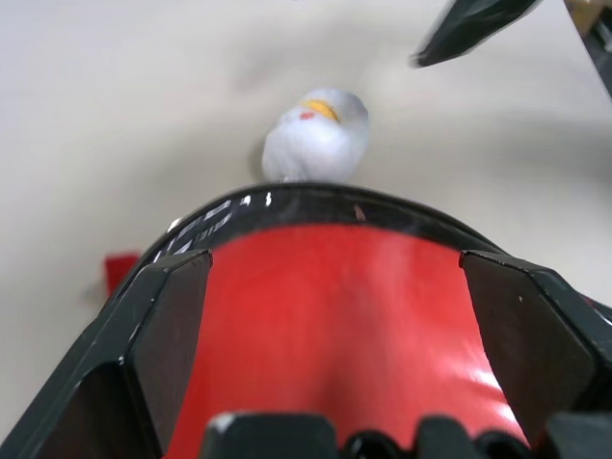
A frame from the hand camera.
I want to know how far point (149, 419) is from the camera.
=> Approx. 6.3 cm
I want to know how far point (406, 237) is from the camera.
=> Approx. 18.7 cm
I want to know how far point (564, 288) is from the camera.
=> Approx. 7.1 cm
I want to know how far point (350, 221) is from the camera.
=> Approx. 18.7 cm
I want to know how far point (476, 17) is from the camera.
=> Approx. 13.5 cm
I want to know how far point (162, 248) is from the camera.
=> Approx. 15.1 cm
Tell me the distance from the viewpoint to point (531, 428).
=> Approx. 7.1 cm
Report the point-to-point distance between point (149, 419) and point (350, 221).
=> Approx. 13.8 cm
